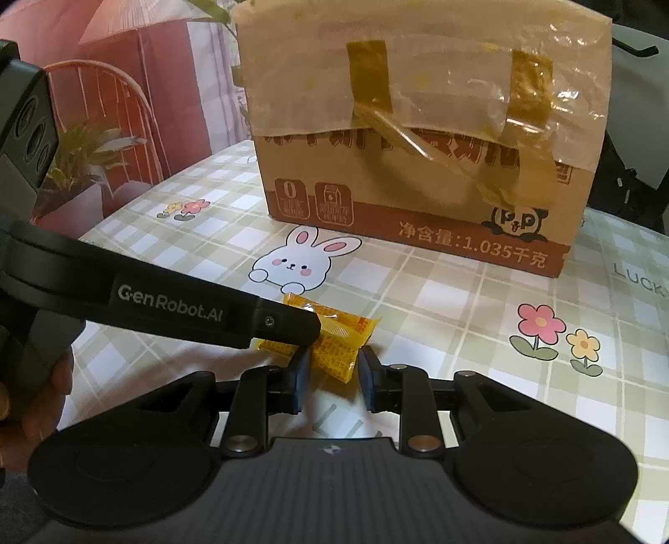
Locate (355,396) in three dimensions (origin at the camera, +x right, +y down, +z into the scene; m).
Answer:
(0.013, 0.067, 0.168)

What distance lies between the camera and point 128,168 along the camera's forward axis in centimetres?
46.3

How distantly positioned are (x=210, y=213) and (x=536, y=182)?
1.135 ft

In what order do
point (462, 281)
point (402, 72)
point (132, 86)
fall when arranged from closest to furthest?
point (402, 72) < point (462, 281) < point (132, 86)

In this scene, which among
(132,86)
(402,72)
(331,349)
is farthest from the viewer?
(132,86)

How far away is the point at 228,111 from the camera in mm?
588

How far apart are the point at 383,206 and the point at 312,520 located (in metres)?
0.239

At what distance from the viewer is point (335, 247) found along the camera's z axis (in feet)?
0.913

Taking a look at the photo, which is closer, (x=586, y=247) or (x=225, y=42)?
(x=586, y=247)

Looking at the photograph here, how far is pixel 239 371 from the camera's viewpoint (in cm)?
18.8

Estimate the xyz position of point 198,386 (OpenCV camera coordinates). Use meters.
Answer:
(-0.038, 0.031, 0.079)

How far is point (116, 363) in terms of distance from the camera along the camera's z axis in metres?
0.197

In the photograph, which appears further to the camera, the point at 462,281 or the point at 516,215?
the point at 462,281

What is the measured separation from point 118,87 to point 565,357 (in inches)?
27.27

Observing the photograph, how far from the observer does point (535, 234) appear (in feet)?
0.661

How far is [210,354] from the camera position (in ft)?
0.658

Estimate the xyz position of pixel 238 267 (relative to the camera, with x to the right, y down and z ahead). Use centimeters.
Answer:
(-8.4, -0.9, 27.1)

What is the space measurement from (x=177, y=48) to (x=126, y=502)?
0.672 m

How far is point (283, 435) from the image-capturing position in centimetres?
15.4

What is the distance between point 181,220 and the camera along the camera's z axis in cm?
35.8

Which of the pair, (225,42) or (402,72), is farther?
(225,42)

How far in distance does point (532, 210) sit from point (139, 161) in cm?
60.7

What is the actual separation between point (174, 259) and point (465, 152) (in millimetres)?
285
